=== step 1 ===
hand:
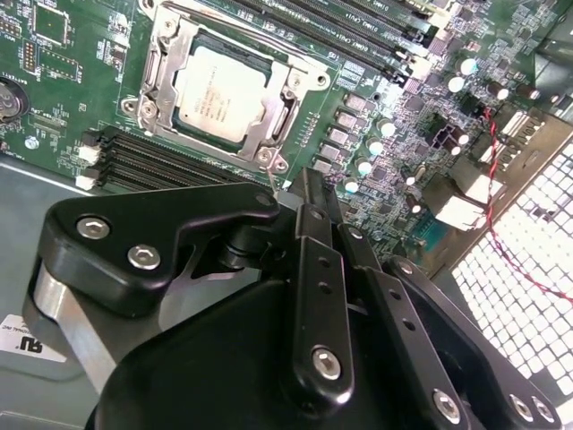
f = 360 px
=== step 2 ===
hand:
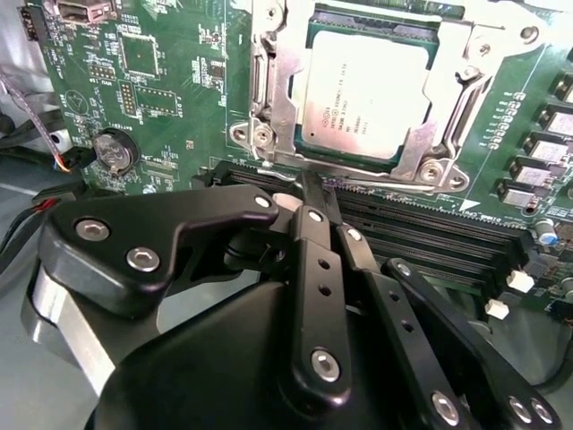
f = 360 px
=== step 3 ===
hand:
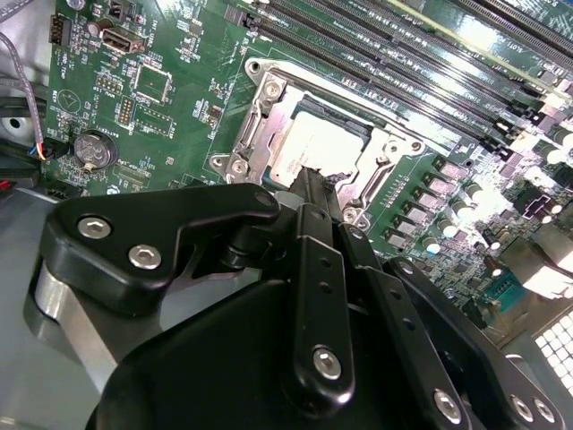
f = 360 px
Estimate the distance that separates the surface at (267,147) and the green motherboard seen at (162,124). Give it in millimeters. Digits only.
59

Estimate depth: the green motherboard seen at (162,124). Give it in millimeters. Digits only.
192

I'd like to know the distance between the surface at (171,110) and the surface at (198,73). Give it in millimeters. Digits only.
25

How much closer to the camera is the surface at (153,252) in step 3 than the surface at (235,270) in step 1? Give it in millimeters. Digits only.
36

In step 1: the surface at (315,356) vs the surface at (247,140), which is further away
surface at (247,140)

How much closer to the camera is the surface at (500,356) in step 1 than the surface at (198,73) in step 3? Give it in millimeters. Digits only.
87

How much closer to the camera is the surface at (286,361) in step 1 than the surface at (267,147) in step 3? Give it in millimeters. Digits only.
124

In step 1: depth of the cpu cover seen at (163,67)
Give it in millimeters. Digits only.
184

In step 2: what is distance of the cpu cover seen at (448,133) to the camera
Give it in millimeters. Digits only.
129

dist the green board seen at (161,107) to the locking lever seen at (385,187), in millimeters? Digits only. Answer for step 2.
107

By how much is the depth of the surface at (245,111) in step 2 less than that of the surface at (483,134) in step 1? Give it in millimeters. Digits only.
53

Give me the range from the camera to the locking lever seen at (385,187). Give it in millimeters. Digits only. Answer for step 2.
155

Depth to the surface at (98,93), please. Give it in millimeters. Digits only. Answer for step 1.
198

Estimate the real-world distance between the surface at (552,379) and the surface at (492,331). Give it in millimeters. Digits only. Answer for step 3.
39

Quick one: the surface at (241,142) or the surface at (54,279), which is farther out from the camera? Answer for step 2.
surface at (241,142)

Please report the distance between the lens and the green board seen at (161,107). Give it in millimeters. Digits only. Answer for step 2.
160

